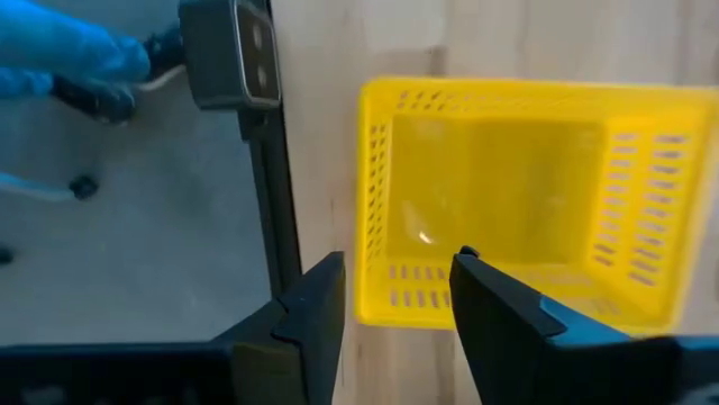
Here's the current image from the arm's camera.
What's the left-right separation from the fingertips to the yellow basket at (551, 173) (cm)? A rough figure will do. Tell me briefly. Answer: 9 cm to the right, more or less.
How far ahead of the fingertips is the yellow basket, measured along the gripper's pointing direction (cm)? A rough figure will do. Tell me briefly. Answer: The yellow basket: 10 cm.
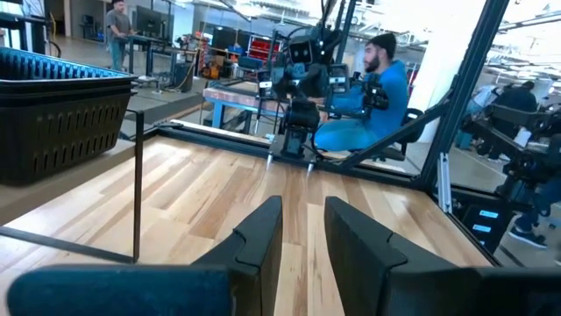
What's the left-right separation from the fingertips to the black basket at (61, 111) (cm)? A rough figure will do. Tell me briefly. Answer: 15 cm to the left, more or less.
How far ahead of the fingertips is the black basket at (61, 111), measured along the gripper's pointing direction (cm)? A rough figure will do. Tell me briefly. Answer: The black basket at (61, 111): 8 cm.
